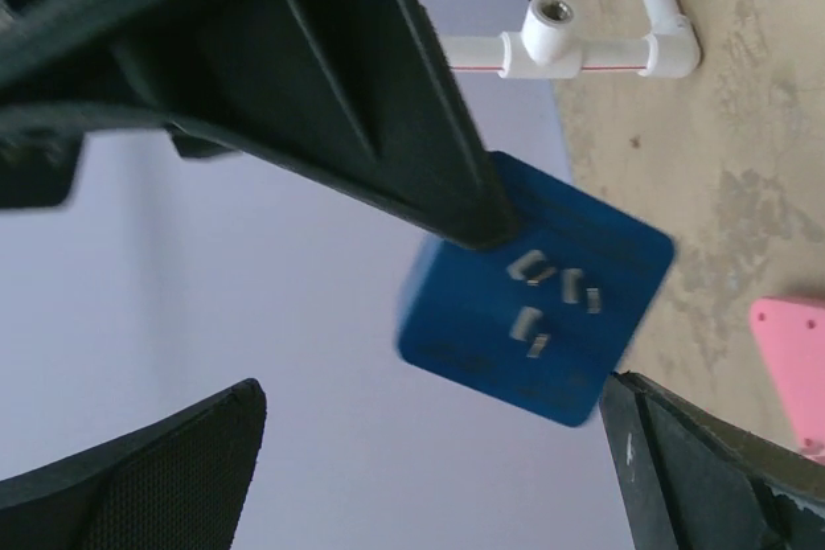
**Question:** Quick check: fingertips to the blue block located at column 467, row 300, along the approach axis, how far?
**Answer:** Approximately 1.4 centimetres

**Question:** Lateral shift needed to align the end effector with the blue block?
**Answer:** 0.6 centimetres right

